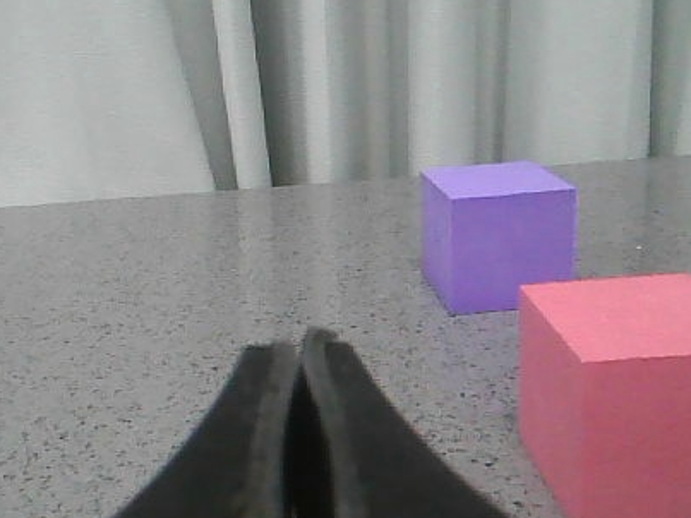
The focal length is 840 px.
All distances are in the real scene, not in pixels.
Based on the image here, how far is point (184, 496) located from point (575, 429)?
0.204 m

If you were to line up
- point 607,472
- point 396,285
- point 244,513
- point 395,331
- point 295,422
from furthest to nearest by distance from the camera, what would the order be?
point 396,285, point 395,331, point 607,472, point 295,422, point 244,513

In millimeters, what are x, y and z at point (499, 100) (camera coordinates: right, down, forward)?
(129, -133, 705)

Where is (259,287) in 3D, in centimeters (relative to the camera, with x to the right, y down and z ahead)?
(-4.7, 1.6, 46.5)

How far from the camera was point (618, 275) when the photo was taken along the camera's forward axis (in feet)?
1.509

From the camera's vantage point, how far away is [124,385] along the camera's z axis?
1.196 feet

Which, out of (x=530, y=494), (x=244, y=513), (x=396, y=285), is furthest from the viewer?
(x=396, y=285)

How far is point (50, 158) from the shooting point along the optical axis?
0.642m

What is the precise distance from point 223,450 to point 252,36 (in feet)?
1.911

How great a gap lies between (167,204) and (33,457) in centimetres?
33.6

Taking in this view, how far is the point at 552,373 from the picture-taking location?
0.893ft

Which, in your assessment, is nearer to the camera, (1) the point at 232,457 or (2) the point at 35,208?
(1) the point at 232,457

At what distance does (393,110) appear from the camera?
68.7 cm

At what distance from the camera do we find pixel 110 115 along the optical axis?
634 millimetres

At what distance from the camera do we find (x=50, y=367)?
0.383m

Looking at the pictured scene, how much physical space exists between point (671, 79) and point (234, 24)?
357mm

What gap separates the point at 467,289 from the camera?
16.40 inches

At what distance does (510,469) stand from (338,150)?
1.353ft

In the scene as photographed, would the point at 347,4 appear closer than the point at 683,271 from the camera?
No

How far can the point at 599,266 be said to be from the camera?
473 millimetres

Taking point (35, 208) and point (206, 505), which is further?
point (35, 208)

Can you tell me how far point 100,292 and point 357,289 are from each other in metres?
0.145

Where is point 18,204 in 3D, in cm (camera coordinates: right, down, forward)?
(-25.9, -4.2, 65.2)
